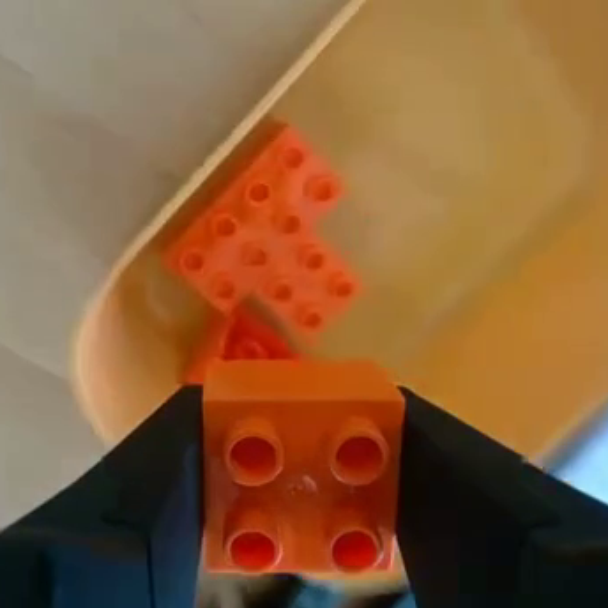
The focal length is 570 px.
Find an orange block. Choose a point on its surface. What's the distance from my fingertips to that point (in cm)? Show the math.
Where the fingertips would meet: pixel (284, 413), depth: about 10.9 cm
Orange block: pixel (297, 478), depth: about 9.0 cm
Ahead = object depth - fingertip depth = 9.0 - 10.9 = -1.9 cm
Right of the fingertips: about 0.0 cm
Down from the fingertips: about 0.7 cm
Total distance = sqrt(ahead^2 + right^2 + down^2) = sqrt((-1.9)^2 + 0.0^2 + 0.7^2) = 2.0 cm
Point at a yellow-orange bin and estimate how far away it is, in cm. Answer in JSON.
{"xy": [497, 211], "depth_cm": 24.8}
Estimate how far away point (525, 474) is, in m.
0.070
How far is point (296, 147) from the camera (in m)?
0.215
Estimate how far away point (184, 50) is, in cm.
21.0
